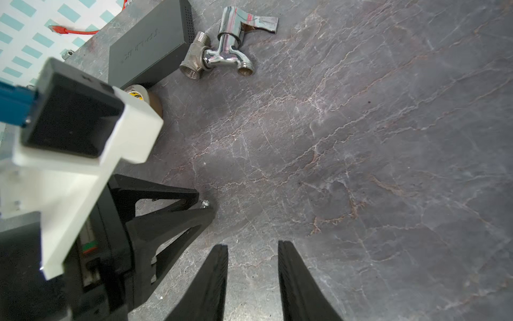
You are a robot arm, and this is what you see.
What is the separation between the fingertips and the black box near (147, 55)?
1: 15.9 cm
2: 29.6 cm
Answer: 2: 29.6 cm
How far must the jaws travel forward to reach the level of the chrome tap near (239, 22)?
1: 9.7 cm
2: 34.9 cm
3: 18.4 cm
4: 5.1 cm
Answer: 3: 18.4 cm
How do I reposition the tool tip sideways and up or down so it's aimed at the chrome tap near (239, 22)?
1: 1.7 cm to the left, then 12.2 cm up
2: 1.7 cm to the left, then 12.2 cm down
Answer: 1: 1.7 cm to the left, then 12.2 cm up
